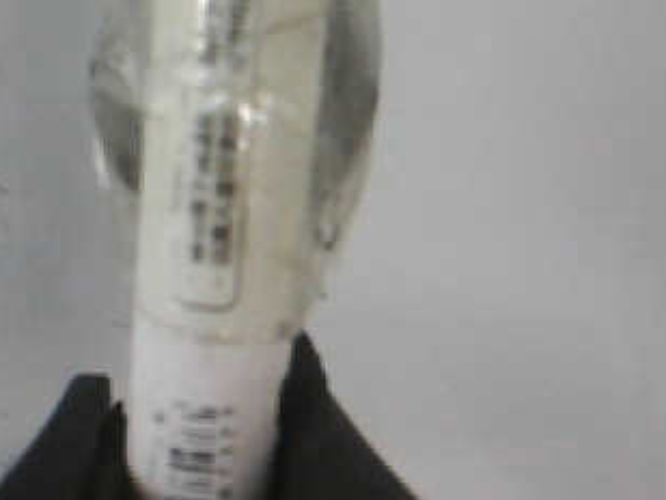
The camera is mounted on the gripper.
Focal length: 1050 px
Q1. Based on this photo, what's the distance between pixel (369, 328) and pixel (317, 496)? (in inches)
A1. 3.0

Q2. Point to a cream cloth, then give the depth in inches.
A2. not in view

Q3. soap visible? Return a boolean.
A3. false

